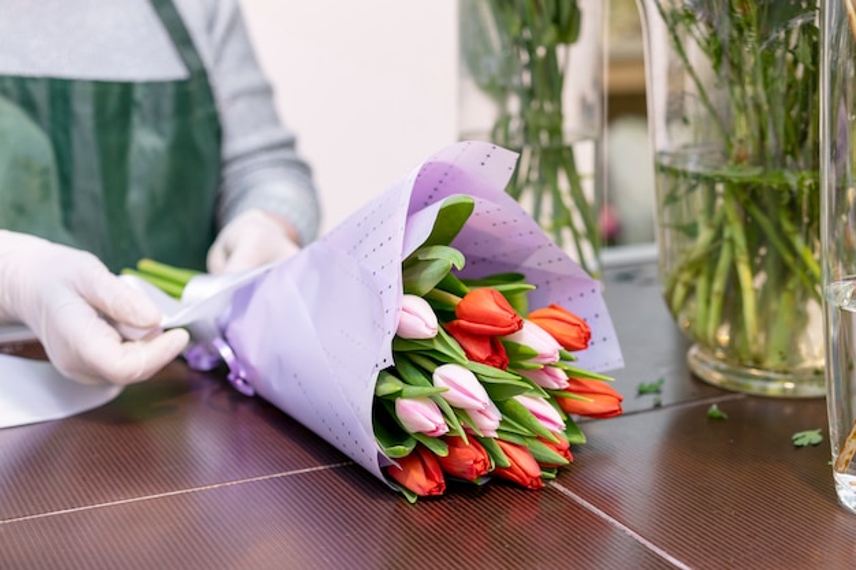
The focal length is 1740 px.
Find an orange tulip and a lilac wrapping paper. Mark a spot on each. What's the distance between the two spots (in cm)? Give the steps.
Orange tulip: pixel (562, 326), depth ≈ 123.4 cm
Lilac wrapping paper: pixel (360, 295), depth ≈ 121.8 cm
Gap across the image ≈ 14.5 cm
Depth gap = 123.4 − 121.8 = 1.6 cm
Total distance = √(gap across the image² + depth gap²) = √(14.5² + 1.6²) = 14.6 cm
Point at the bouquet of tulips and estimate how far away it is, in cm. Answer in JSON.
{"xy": [420, 331], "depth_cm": 116.6}
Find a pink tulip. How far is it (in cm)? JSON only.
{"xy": [538, 342], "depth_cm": 120.5}
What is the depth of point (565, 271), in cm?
131.2
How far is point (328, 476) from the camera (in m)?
1.235
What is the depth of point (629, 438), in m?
1.302
